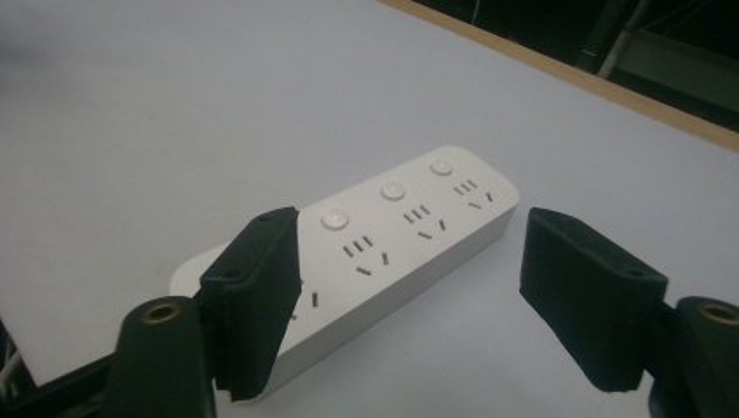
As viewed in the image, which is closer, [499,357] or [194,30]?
[499,357]

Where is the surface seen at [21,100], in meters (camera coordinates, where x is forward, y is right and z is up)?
(0.301, -0.277, 0.088)

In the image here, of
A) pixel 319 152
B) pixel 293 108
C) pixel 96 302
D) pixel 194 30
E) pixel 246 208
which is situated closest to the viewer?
pixel 96 302

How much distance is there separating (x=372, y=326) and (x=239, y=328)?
0.14 m

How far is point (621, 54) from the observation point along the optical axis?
1.40 metres

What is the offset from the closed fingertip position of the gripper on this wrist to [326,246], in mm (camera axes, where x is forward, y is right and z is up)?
(80, -30, -10)

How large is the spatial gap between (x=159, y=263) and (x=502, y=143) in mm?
273

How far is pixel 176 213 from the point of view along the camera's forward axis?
0.24 meters

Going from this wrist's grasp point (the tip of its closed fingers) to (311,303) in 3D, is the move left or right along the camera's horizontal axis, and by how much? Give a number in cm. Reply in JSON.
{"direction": "left", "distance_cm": 3.5}

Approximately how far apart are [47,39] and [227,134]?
243mm

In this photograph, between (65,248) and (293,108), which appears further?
(293,108)

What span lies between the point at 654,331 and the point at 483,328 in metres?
0.14

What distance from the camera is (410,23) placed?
0.48m

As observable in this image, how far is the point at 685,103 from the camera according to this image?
1.34 m

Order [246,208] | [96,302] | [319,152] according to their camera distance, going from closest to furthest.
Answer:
1. [96,302]
2. [246,208]
3. [319,152]

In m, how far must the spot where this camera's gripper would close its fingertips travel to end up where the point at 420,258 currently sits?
0.08

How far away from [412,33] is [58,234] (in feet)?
1.33

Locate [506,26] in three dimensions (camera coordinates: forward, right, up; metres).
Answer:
(1.626, 0.598, 0.792)

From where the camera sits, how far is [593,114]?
1.231ft

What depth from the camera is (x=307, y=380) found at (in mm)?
178

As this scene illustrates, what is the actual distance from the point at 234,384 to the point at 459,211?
0.553ft

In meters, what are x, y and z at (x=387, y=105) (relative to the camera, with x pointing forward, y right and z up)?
(0.345, 0.018, 0.096)

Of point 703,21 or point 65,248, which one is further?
point 703,21

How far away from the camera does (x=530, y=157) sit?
315 mm

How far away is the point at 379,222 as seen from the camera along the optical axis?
206 millimetres

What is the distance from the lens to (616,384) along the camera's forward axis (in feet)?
0.24

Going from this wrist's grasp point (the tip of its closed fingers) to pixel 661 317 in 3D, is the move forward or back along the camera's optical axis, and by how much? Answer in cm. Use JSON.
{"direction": "back", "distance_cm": 4.3}
